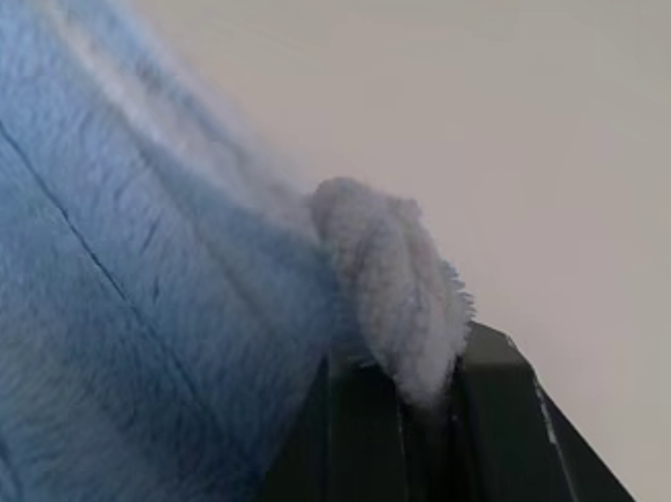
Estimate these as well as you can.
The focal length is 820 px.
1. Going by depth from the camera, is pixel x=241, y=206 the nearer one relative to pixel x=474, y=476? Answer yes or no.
no
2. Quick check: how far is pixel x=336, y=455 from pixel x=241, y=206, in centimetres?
5.0
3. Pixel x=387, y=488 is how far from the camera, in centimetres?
6.4
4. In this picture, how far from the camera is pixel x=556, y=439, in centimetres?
6.8
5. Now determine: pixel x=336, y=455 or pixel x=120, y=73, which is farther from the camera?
pixel x=120, y=73
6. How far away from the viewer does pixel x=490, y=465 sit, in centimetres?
6.5
